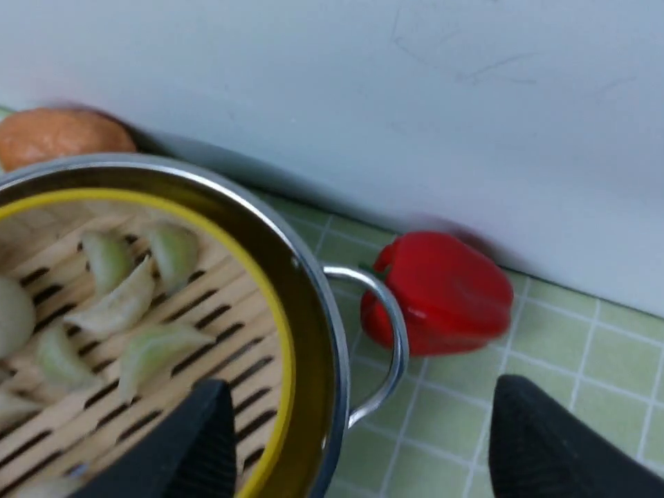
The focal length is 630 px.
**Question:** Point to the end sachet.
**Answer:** I can't see the end sachet here.

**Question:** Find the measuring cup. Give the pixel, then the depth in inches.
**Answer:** No measuring cup in view, so I can't say.

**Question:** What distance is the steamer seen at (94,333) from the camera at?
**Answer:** 12.0 in

